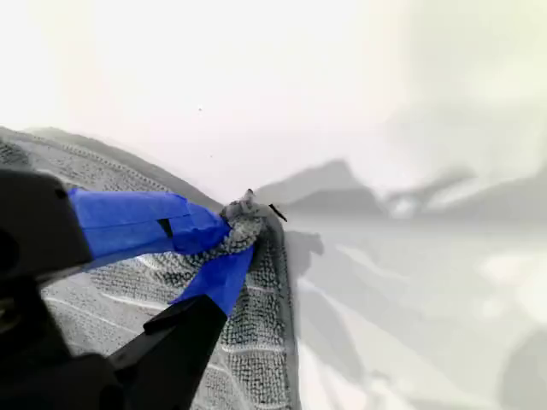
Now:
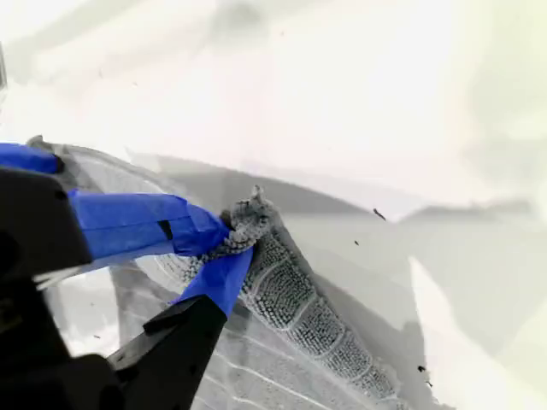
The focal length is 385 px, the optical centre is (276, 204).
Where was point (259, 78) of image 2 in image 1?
out of view
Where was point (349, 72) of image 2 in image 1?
out of view
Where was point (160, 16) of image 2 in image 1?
out of view
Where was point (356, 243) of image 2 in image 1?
hidden
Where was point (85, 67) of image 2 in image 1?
out of view
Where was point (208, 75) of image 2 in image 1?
out of view
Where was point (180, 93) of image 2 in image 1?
out of view
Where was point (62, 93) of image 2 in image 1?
out of view
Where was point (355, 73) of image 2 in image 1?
out of view
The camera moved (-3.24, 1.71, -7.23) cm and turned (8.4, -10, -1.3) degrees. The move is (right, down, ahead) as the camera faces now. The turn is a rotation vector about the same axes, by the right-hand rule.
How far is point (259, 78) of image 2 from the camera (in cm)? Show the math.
Same point in image 1: out of view, so can't triangulate
Depth ≈ 21.5 cm
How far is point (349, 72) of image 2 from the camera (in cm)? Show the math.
Same point in image 1: out of view, so can't triangulate
Depth ≈ 18.5 cm
